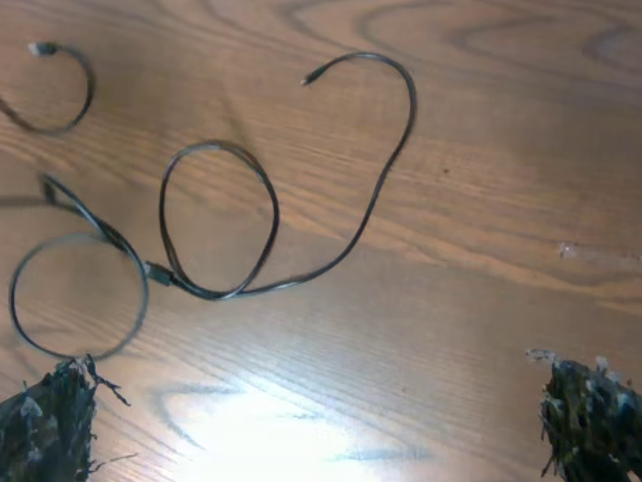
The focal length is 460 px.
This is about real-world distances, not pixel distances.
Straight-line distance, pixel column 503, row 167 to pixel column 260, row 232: 26 cm.
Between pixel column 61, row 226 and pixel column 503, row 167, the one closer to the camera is pixel column 503, row 167.
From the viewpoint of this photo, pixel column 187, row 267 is 51 cm away.
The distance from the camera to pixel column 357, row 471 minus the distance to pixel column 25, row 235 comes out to -10 cm.
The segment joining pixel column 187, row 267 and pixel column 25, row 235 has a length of 22 cm.
